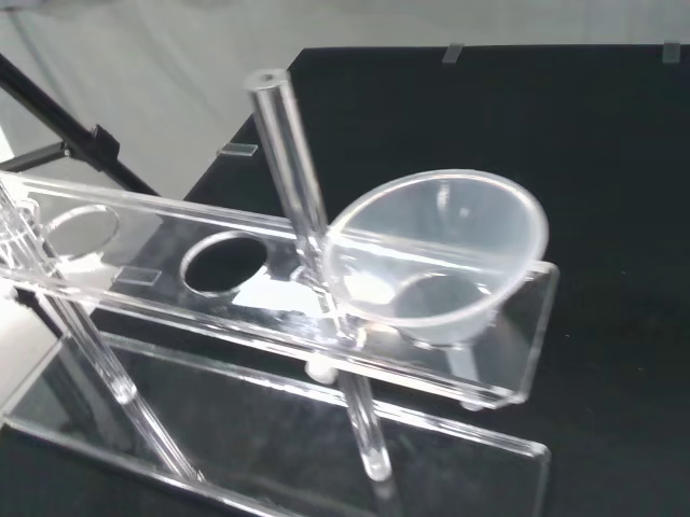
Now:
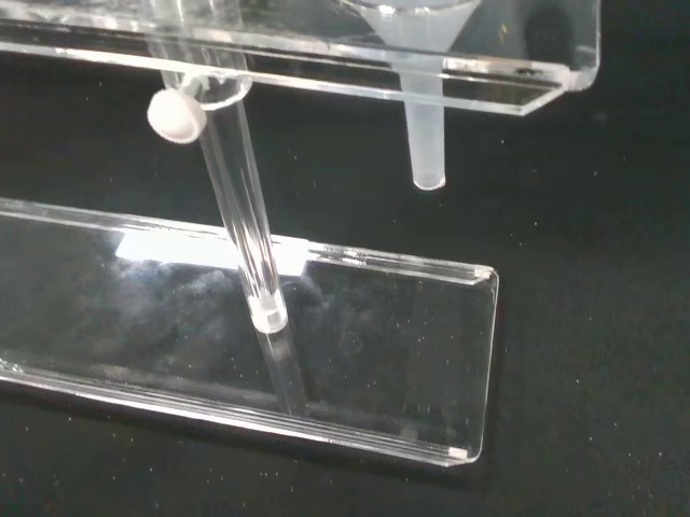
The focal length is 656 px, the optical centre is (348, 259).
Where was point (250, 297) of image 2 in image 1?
[363, 455]
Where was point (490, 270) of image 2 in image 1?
[544, 447]
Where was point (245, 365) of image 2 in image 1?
[359, 502]
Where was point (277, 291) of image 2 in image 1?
[383, 450]
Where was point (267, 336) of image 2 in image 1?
[376, 482]
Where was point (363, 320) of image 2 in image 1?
[445, 476]
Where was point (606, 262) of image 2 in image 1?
[639, 447]
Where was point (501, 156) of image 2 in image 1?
[567, 349]
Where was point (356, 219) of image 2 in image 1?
hidden
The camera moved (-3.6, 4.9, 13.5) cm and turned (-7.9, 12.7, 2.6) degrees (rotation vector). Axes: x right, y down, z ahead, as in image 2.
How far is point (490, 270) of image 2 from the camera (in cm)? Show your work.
Match in image 1: (544, 447)
Lens distortion: small
Corrected for the turn = (544, 447) rotated by (7.9, -12.7, -2.6) degrees = (395, 341)
Disparity in x = 395 − 490 = -95 px
Pixels from centre = 395 − 348 = 47 px
Depth = (focal length × move right − pixels from centre × move ahead) ÷ disparity = (656 × (-3.6) − 47 × 13.5) ÷ (-95) = (-2361.6 − 634.5) ÷ (-95) = -2996.1 ÷ (-95) = 31.5 cm
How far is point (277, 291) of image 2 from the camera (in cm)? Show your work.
Match in image 1: (383, 450)
Lens distortion: small
Corrected for the turn = (383, 450) rotated by (7.9, -12.7, -2.6) degrees = (244, 358)
Disparity in y = 358 − 291 = 67 px
Pixels from centre = 358 − 259 = 99 px
Depth = (focal length × move down − pixels from centre × move ahead) ÷ disparity = (656 × 4.9 − 99 × 13.5) ÷ 67 = (3214.4 − 1336.5) ÷ 67 = 1877.9 ÷ 67 = 28.0 cm
